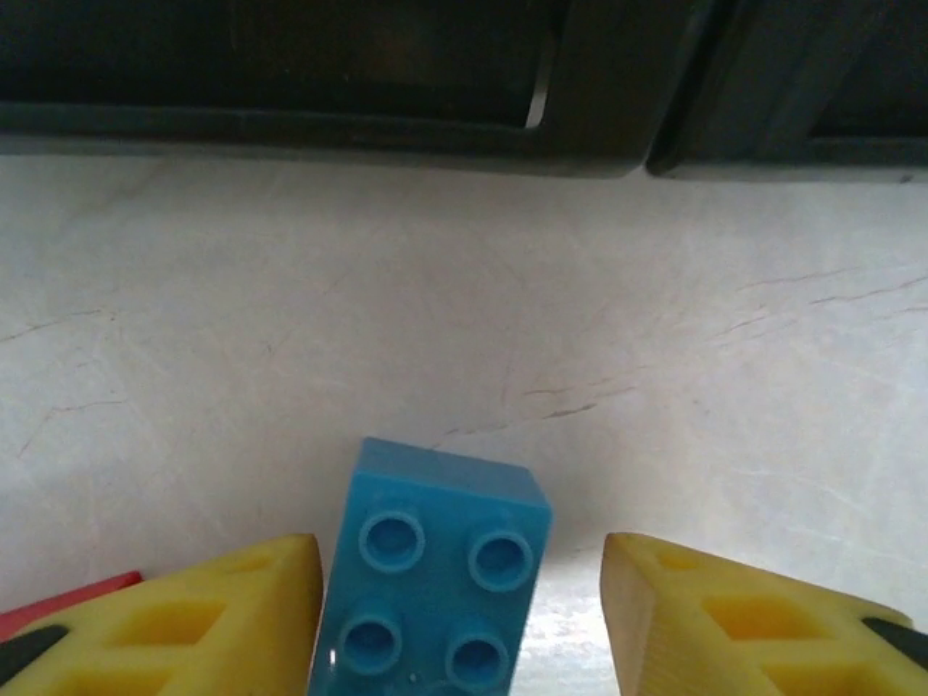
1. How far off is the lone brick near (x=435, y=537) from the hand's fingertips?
0.013 metres
